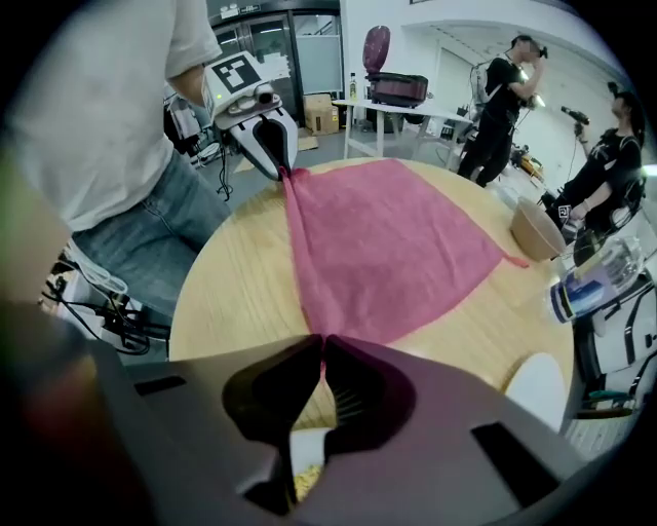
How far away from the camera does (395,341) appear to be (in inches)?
4.47

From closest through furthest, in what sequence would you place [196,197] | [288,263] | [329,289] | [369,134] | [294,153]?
[329,289], [288,263], [294,153], [196,197], [369,134]

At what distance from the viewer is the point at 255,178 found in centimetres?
139.9

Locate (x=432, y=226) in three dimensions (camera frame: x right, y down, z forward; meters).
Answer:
(0.137, -0.042, 0.175)

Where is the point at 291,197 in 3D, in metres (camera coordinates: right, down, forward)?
(-0.052, -0.091, 0.217)

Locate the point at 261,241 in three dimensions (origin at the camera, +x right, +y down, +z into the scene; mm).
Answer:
(-83, -22, 189)

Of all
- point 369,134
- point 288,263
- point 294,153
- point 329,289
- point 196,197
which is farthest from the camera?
point 369,134

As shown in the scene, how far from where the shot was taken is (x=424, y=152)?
154.4 centimetres

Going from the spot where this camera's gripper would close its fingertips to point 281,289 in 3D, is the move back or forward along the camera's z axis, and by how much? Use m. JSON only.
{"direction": "forward", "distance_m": 0.045}

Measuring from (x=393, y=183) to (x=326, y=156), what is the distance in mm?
1562

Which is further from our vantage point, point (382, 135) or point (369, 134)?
point (369, 134)

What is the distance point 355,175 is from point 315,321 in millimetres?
244

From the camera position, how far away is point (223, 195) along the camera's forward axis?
1296 millimetres

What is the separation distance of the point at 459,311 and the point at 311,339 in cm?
13.8

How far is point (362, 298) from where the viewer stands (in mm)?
137

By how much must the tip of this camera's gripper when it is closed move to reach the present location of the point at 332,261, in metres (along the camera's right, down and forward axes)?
(0.013, -0.051, 0.056)

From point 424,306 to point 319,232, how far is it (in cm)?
13.8

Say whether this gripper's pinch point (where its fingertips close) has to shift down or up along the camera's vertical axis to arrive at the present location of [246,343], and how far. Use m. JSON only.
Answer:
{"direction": "down", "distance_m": 0.025}

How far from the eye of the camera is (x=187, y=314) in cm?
14.1

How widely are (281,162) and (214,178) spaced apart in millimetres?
2011

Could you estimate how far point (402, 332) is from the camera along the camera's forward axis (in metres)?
0.12

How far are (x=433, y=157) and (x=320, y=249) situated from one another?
7.281 feet

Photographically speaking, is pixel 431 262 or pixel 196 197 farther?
pixel 196 197

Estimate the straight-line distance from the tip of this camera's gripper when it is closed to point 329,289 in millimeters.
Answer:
48

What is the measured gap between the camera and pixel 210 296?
0.500ft

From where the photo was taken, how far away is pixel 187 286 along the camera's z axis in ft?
0.53

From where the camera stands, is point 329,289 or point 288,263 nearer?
point 329,289
